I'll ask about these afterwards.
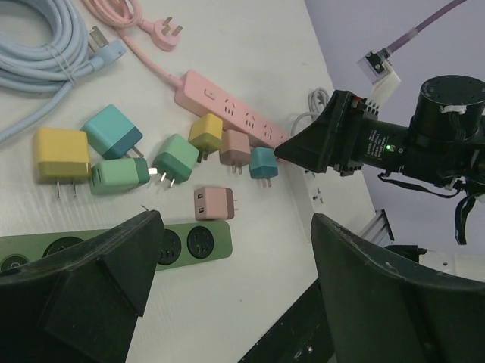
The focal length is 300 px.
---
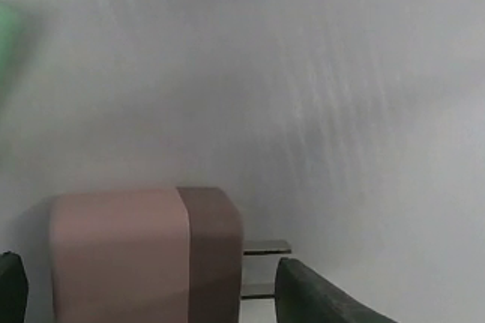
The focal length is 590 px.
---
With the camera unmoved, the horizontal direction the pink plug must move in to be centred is right.
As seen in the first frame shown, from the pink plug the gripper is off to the right.
